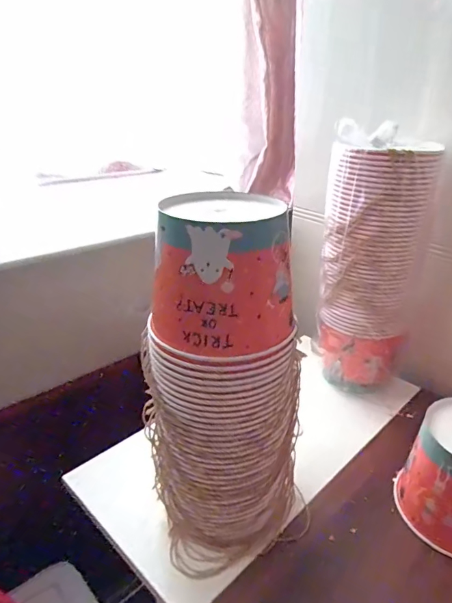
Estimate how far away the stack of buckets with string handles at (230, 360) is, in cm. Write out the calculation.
Opposite edges: (220, 191), (220, 571)
Physical size ≈ 43.3 cm
Size in pixels = 571 − 191 = 380 px
Focal length ≈ 430 px
Depth = focal length × physical size / size in pixels = 430 × 43.3 / 380 = 49.0 cm
